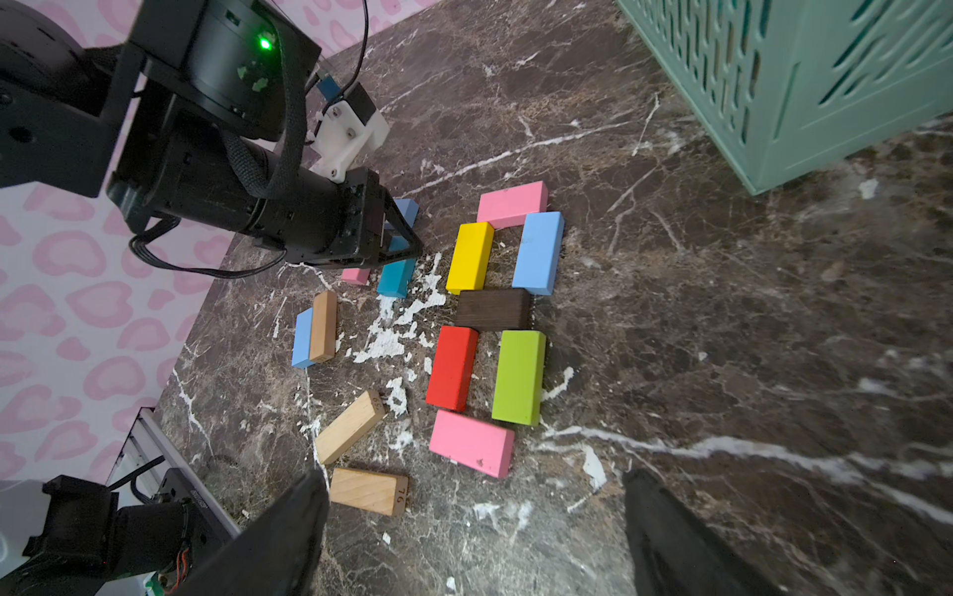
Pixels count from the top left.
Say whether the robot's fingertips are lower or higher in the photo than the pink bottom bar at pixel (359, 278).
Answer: Lower.
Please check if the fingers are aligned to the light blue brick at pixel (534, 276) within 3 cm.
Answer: No.
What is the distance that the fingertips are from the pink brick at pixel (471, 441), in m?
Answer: About 0.148 m.
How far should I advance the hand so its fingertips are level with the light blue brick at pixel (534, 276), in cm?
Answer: About 17.2 cm.
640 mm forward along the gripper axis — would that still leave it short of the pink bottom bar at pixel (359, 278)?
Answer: No.
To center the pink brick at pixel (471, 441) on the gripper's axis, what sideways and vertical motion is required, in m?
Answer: 0.002 m left, then 0.102 m down.
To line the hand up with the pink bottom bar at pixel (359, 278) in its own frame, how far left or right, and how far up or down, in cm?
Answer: 12.9 cm left, then 5.8 cm down.
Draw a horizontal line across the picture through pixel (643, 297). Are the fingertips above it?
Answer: No.
